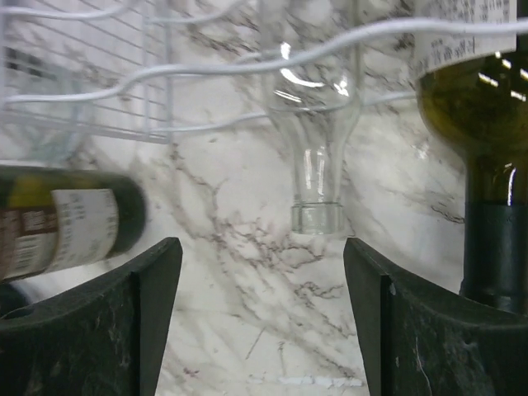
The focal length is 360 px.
Along the gripper's pointing direction, would the bottle @ (23, 222) lie beyond a 2 centimeters advance? Yes or no?
yes
Quick one: fingertip distance to the rack @ (18, 57)? Use cm.
27.1 centimeters
sideways move needed to align with the bottle @ (23, 222)? Use cm.
left by 14.1 centimeters
